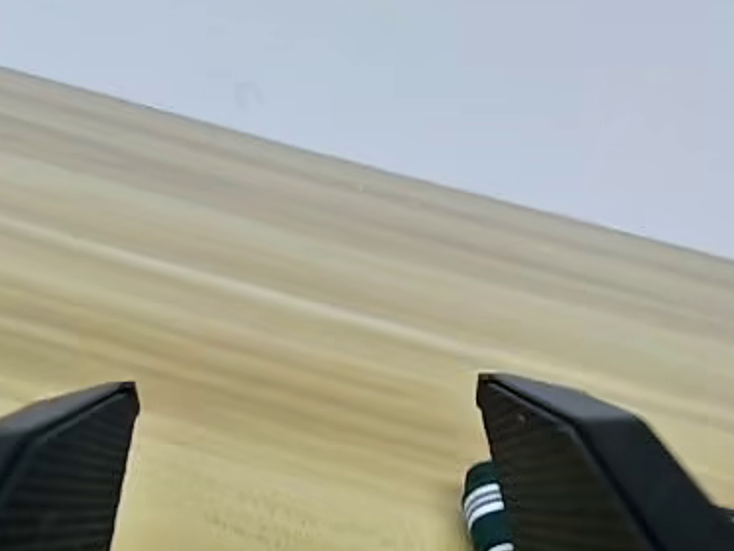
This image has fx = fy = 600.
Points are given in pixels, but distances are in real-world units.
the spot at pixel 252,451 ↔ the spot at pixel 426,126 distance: 442 mm
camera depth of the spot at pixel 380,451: 212 mm
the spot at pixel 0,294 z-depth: 236 mm
